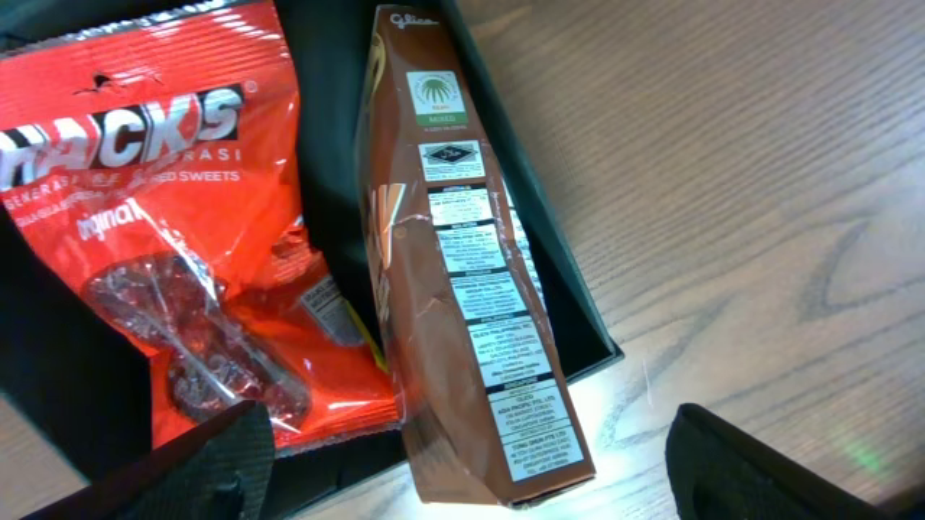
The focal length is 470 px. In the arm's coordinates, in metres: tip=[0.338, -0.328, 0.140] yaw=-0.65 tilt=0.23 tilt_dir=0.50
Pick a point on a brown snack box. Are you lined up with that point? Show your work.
Brown snack box: pixel (463, 291)
Spot straight below the gripper: (454, 378)
Offset right in the image ≈ 0.003 m
Offset up in the image ≈ 0.019 m
Image right, in the arm's axes = (cos(yaw), sin(yaw)) = (cos(-0.65), sin(-0.65)) = (0.796, -0.605)
Image up, in the arm's axes = (-sin(yaw), cos(yaw)) = (0.605, 0.796)
Move = offset right × image right + offset up × image up = 0.003 × (0.796, -0.605) + 0.019 × (0.605, 0.796) = (0.014, 0.013) m
New position = tip + move = (0.338, -0.328) + (0.014, 0.013) = (0.352, -0.315) m
Distance to move = √(0.014² + 0.013²) = 0.019 m
Lined up (within 0.02 m)? 0.019 < 0.02, so yes
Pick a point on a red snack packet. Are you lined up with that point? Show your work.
Red snack packet: pixel (146, 217)
Spot straight below the gripper: (454, 378)
Offset right in the image ≈ -0.092 m
Offset up in the image ≈ 0.034 m
Image right, in the arm's axes = (cos(yaw), sin(yaw)) = (cos(-0.65), sin(-0.65)) = (0.796, -0.605)
Image up, in the arm's axes = (-sin(yaw), cos(yaw)) = (0.605, 0.796)
Move = offset right × image right + offset up × image up = -0.092 × (0.796, -0.605) + 0.034 × (0.605, 0.796) = (-0.053, 0.083) m
New position = tip + move = (0.338, -0.328) + (-0.053, 0.083) = (0.285, -0.245) m
Distance to move = √((-0.053)² + 0.083²) = 0.098 m
Lined up (within 0.02 m)? 0.098 ≥ 0.02, so no
